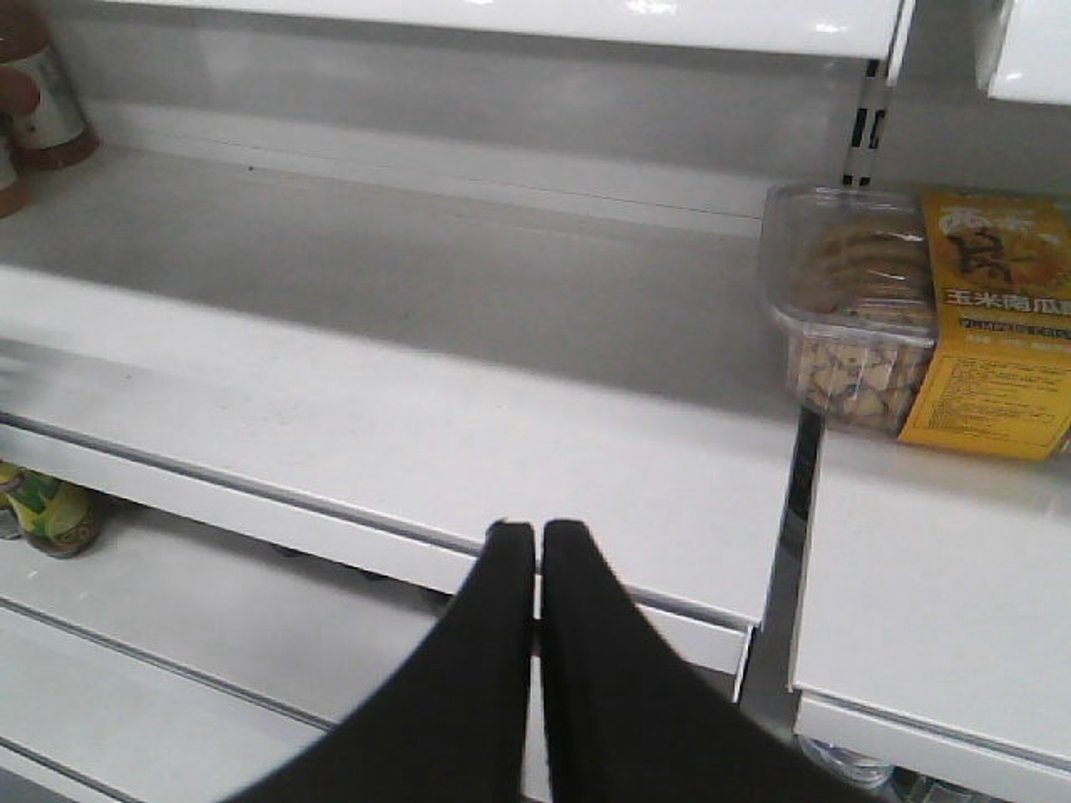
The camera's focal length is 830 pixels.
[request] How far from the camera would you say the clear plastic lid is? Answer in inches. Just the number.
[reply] 18.2
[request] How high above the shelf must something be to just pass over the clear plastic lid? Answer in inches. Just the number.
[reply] 3.6
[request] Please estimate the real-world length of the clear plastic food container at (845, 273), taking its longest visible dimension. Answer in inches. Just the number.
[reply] 5.8
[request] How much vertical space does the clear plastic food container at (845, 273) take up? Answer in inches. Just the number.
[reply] 3.6
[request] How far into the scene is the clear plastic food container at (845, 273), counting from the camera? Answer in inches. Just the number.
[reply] 17.9
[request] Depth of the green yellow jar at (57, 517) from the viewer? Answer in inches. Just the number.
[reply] 30.9
